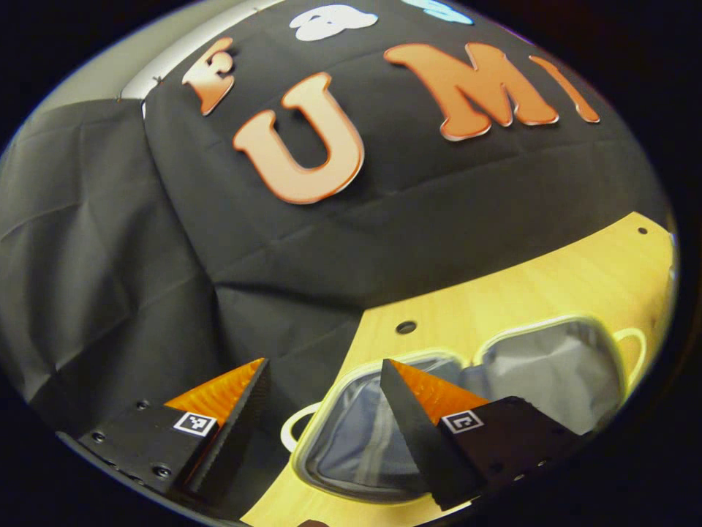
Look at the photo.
nearer the camera, point [153, 124] or point [235, 430]: Point [235, 430]
point [121, 253] distance from viewpoint: 43 cm
camera distance the wooden worktop located at [514, 293] minus point [417, 356]: 12 cm
measured depth of point [380, 102]: 40 cm
